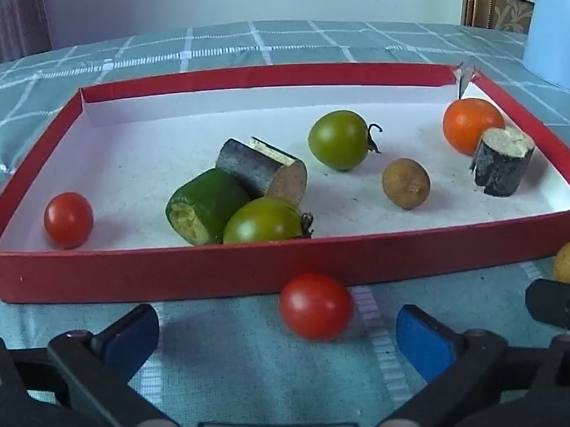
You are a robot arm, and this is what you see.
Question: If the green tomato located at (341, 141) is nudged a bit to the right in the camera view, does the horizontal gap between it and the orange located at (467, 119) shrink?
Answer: Yes.

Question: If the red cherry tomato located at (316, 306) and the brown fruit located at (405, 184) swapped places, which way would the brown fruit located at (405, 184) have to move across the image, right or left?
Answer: Left.

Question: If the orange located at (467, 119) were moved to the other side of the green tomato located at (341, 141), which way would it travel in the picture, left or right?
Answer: Left.

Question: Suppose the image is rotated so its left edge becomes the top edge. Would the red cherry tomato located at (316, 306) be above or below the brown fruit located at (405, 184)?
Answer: Above.

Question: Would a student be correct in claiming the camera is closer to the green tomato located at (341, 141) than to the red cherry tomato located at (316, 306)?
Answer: No.

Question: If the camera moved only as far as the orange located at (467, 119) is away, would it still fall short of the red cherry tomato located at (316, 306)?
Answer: No.

